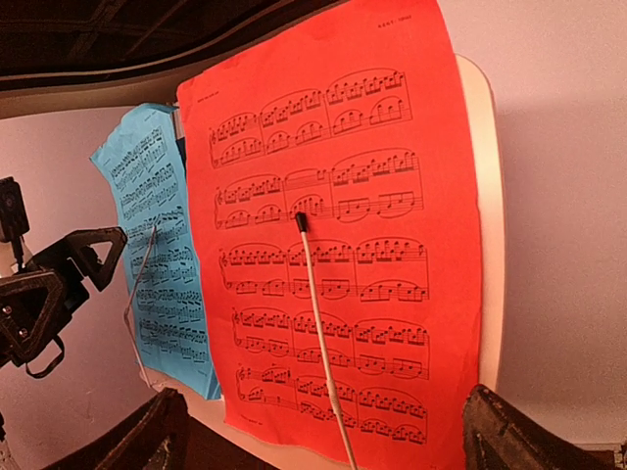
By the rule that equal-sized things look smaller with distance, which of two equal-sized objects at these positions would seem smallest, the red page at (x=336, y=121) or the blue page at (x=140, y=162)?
The blue page

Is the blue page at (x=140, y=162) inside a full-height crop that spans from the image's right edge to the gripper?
No

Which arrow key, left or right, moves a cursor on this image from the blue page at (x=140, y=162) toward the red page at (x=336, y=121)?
Right

